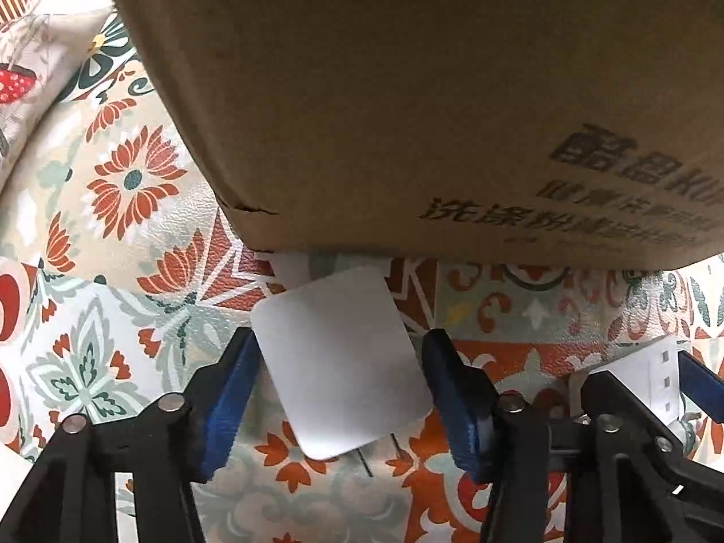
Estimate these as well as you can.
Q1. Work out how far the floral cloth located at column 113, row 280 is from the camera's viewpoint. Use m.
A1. 0.126 m

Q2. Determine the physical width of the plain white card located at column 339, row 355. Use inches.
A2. 1.7 in

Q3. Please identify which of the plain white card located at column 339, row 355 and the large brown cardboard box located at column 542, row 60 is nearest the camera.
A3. the large brown cardboard box

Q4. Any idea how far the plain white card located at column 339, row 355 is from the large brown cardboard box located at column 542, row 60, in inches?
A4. 3.6 in

